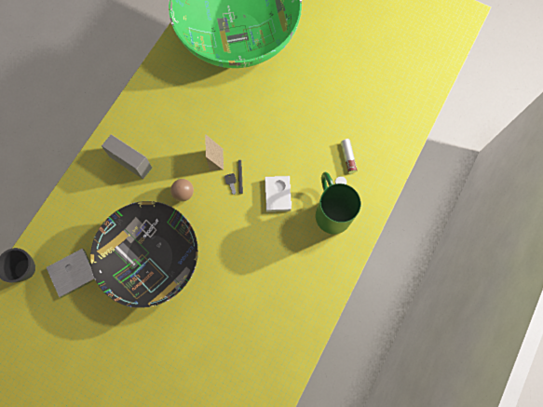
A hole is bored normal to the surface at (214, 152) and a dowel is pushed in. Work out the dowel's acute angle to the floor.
20 degrees.
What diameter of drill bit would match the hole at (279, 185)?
2 centimeters.
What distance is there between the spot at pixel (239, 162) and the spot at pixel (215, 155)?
5 centimeters.
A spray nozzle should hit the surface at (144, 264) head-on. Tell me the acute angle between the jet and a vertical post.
0 degrees.
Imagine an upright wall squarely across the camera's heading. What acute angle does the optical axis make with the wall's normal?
74 degrees.
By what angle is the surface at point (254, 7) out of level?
32 degrees.
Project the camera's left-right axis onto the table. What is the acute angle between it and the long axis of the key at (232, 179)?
76 degrees.
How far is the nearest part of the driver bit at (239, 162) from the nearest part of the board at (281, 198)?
4 centimeters.
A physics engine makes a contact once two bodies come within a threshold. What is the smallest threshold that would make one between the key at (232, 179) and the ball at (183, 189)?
6 centimeters.
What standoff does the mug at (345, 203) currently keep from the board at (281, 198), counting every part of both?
5 centimeters.
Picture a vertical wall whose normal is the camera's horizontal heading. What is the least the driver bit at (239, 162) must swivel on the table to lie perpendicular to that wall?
7 degrees.
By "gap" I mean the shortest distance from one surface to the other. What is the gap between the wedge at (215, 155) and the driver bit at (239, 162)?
3 centimeters.
